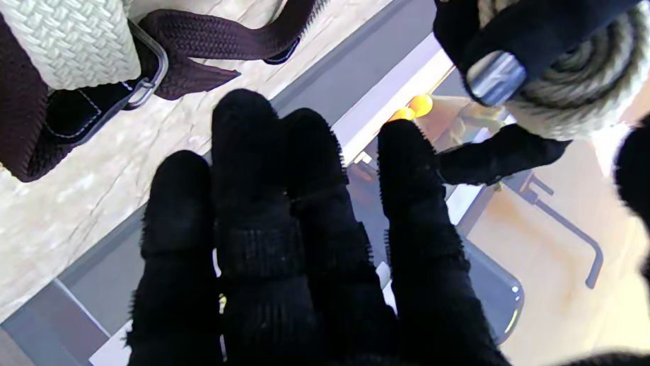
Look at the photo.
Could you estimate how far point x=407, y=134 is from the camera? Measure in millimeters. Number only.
118

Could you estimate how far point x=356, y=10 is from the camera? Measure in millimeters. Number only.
530

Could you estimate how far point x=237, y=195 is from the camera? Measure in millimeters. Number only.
89

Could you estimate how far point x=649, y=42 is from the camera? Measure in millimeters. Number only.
103

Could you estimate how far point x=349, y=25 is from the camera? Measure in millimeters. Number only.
548

